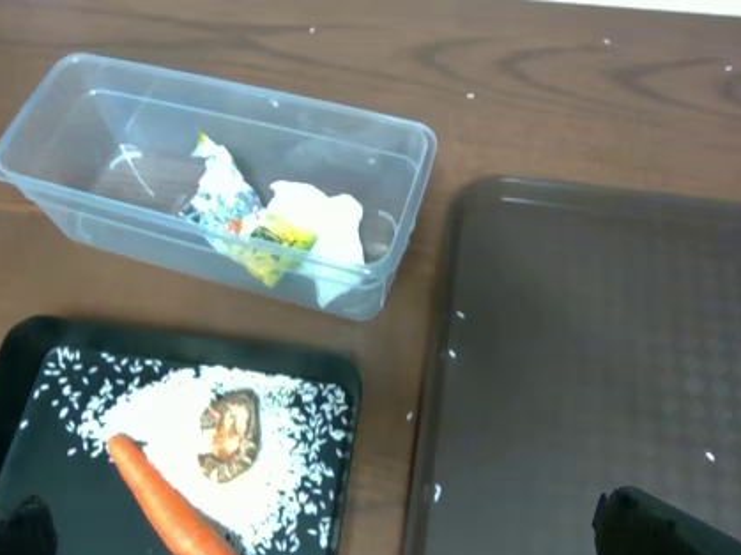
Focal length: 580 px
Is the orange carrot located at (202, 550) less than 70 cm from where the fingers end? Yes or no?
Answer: Yes
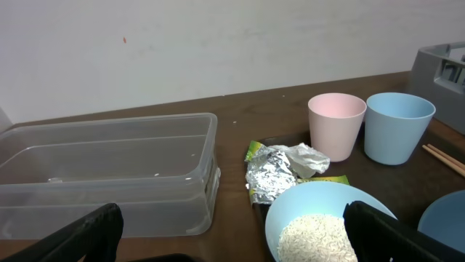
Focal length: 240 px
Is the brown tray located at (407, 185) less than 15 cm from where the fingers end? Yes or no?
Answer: No
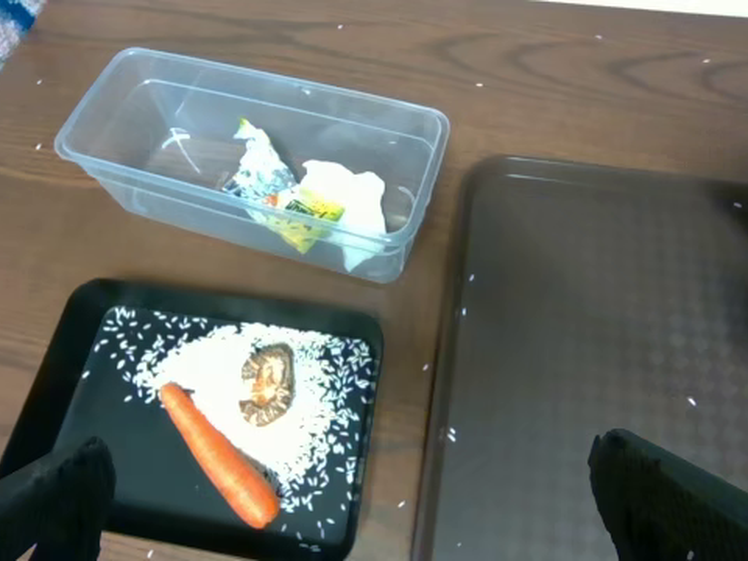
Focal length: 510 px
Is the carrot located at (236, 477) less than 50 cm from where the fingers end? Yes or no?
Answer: Yes
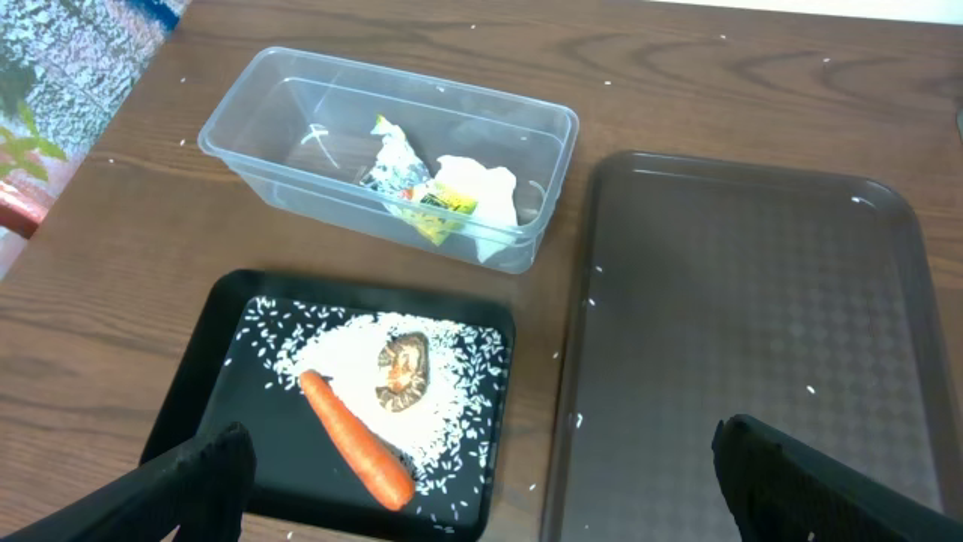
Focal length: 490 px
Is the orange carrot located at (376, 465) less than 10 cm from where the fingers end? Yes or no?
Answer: No
